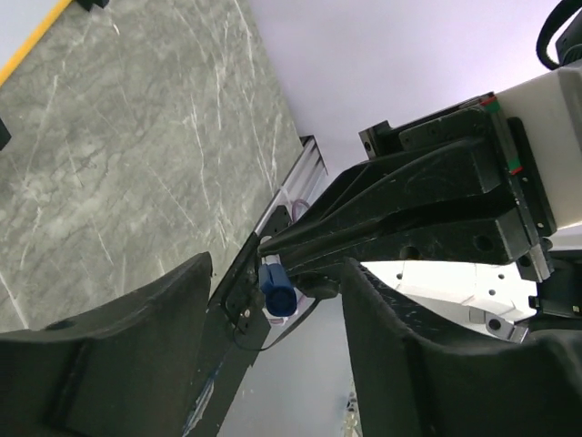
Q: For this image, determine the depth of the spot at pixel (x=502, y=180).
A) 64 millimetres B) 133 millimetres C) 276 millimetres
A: B)
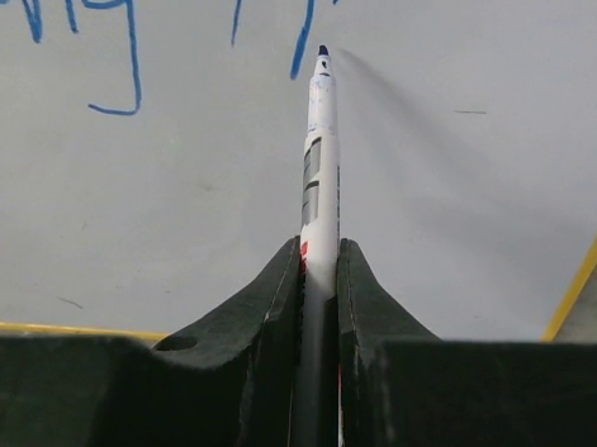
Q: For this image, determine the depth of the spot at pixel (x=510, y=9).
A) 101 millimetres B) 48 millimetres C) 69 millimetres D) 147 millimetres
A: D)
